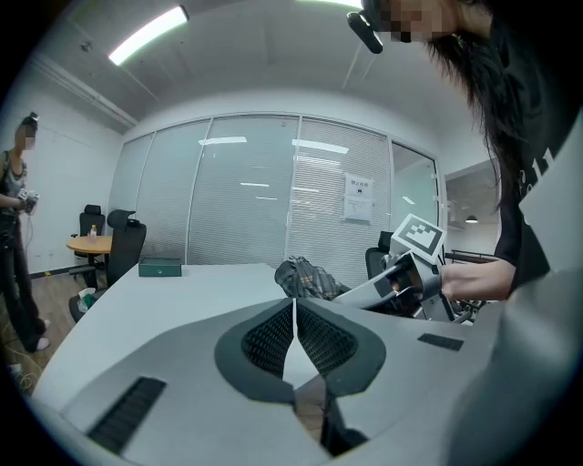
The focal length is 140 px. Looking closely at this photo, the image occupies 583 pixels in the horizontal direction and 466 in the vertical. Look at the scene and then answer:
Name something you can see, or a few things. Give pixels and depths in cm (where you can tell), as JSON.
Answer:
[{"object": "person", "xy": [15, 237]}, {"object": "umbrella", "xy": [306, 278], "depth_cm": 15.8}]

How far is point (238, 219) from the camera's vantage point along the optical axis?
4.222 ft

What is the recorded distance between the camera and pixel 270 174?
50.69 inches

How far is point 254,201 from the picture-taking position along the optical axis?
1288 millimetres

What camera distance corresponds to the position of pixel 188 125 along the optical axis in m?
1.256

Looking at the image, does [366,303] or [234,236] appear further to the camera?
[234,236]

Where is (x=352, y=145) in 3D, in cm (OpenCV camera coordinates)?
(66.8, -96.3, 129.3)

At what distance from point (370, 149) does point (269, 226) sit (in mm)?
1408

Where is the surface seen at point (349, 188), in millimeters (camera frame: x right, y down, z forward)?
(574, -440, 1291)

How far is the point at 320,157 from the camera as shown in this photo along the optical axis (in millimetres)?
1290

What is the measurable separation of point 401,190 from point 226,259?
82.11 inches

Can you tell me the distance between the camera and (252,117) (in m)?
1.278

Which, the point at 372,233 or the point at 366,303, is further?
the point at 372,233

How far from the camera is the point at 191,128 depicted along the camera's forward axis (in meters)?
1.260

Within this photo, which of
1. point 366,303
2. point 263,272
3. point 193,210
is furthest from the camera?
point 193,210

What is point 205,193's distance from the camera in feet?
4.193

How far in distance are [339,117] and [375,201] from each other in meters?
1.068

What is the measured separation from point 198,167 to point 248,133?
2.193 ft
